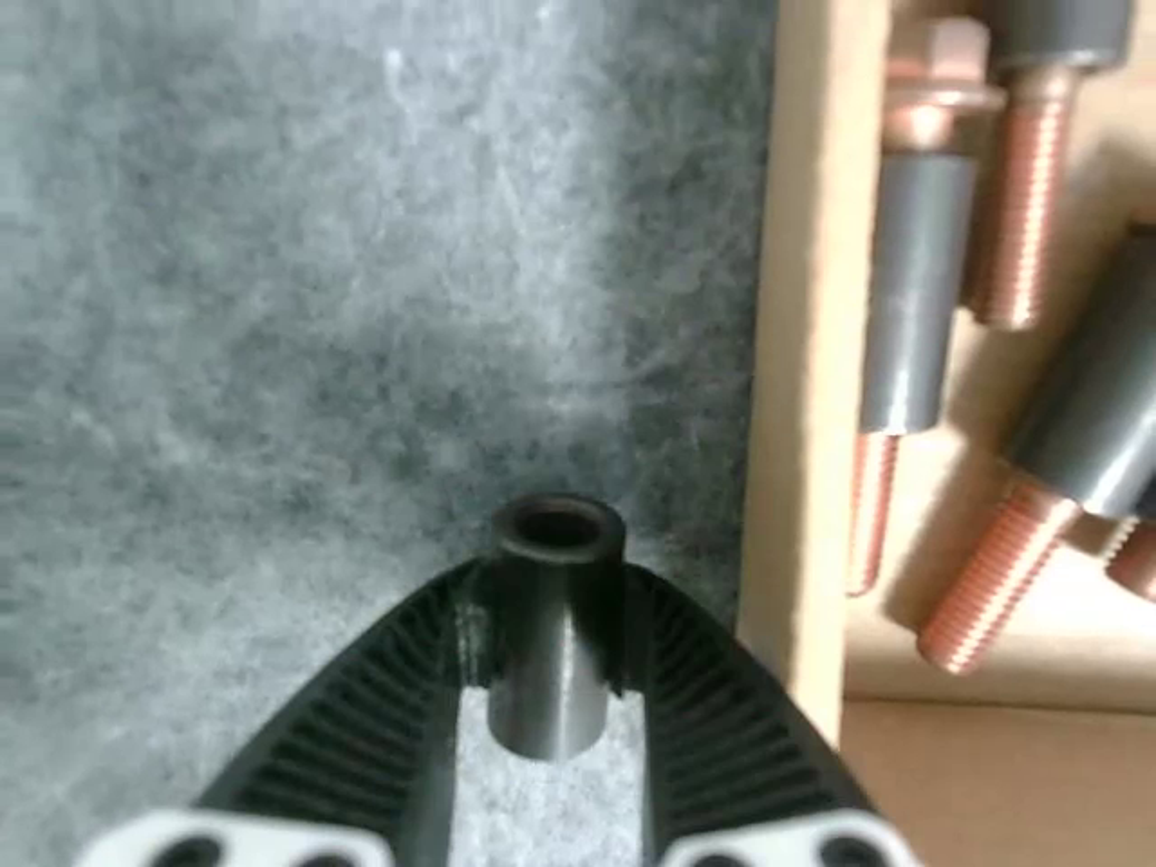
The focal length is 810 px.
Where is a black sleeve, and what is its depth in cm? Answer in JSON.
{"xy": [555, 633], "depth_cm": 10.8}
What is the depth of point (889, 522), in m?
0.13
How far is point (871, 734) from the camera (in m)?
0.13
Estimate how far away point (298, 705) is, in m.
0.09
